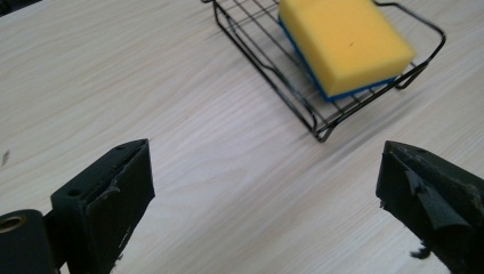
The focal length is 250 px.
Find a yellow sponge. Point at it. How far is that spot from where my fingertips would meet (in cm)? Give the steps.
Where the fingertips would meet: at (263, 153), depth ≈ 11.4 cm
Yellow sponge: at (352, 47), depth ≈ 19.5 cm
Forward = object depth - fingertip depth = 19.5 - 11.4 = 8.1 cm
Right of the fingertips ≈ 7.8 cm
Down from the fingertips ≈ -7.9 cm
Straight-line distance = sqrt(forward^2 + right^2 + down^2) = sqrt(8.1^2 + 7.8^2 + (-7.9)^2) = 13.7 cm
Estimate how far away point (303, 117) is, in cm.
24.6
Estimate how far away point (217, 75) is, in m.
0.272
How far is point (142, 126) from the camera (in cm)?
24.9
